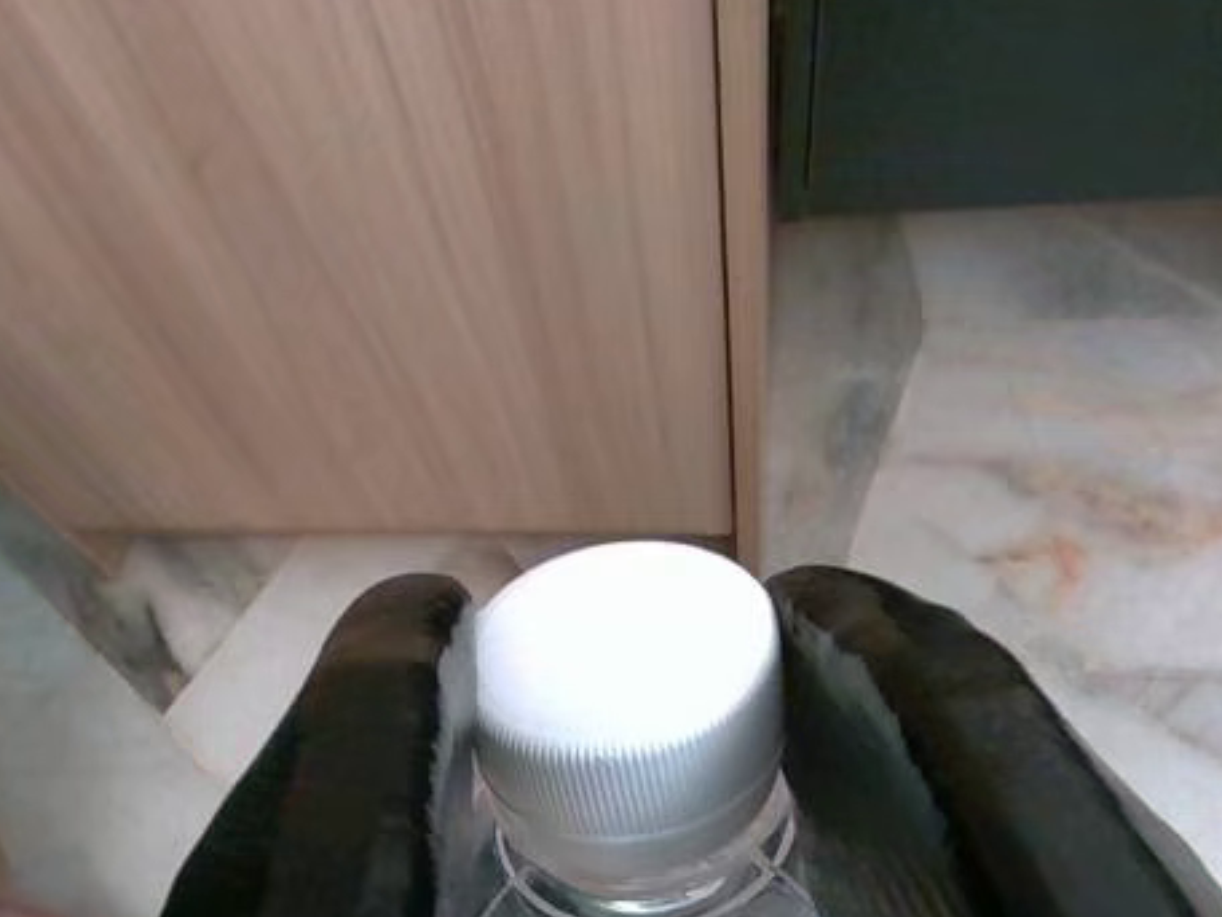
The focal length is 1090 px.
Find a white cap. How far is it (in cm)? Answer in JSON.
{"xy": [628, 658], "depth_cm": 9.1}
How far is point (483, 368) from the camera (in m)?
0.64
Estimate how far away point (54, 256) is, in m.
0.60
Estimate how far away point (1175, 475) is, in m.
0.81
